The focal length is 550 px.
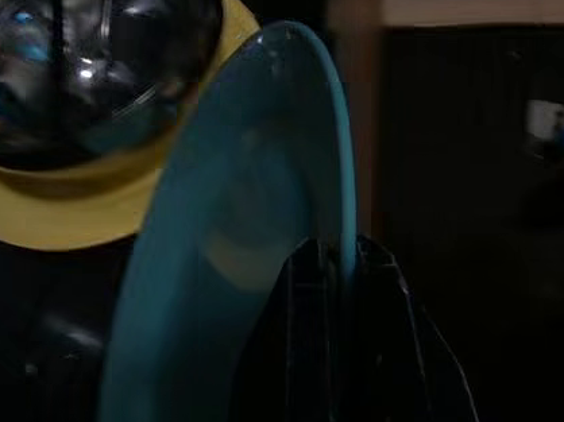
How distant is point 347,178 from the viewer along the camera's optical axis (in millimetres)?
99

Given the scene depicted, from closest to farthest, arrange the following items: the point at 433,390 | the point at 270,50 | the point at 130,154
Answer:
1. the point at 433,390
2. the point at 270,50
3. the point at 130,154

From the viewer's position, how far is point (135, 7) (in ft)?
0.98

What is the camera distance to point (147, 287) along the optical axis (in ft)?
0.68

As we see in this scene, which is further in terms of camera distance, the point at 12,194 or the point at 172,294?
the point at 12,194

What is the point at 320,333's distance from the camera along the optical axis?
77 millimetres

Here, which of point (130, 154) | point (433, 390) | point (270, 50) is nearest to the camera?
point (433, 390)

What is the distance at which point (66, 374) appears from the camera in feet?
0.90

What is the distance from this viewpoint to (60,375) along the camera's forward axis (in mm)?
273

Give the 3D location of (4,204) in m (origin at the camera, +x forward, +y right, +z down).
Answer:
(0.302, -0.156, -0.004)

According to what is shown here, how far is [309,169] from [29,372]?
0.21 metres

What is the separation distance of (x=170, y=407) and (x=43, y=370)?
0.12m

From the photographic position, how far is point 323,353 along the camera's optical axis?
0.07m

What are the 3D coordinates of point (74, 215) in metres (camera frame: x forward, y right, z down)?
(0.291, -0.112, 0.002)

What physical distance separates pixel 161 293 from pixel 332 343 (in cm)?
13.9

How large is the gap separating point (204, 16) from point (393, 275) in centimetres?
23.7

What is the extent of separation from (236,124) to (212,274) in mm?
55

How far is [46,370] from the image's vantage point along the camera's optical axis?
276mm

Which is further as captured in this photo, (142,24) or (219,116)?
(142,24)

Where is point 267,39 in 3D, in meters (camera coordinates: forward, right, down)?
(0.159, -0.004, -0.051)

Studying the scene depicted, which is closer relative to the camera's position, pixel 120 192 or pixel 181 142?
pixel 181 142

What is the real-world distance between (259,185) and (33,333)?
0.18 metres

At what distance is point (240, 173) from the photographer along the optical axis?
0.622 ft
